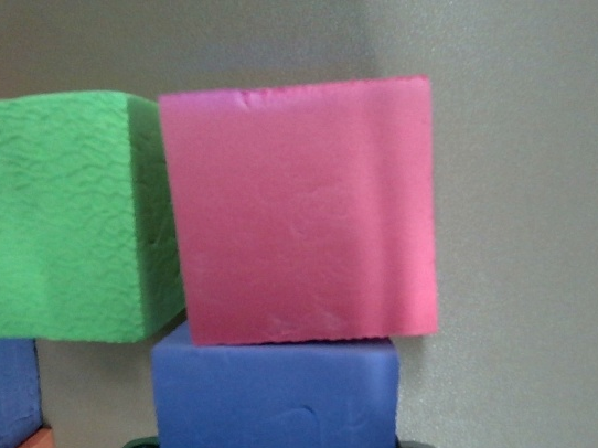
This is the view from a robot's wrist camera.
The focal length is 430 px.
Suppose the purple block @ 276,433 is centered in the frame; which way should the camera turn to center the green block @ 67,247 instead, right or left? -> left
For the purple block @ 276,433 to have a larger x coordinate than the green block @ 67,247, which way must the x-axis increase across the image: left or right? -> right
Trimming the image from the top edge downward, which of the purple block @ 276,433 or the green block @ 67,247 stays visible longer? -> the purple block
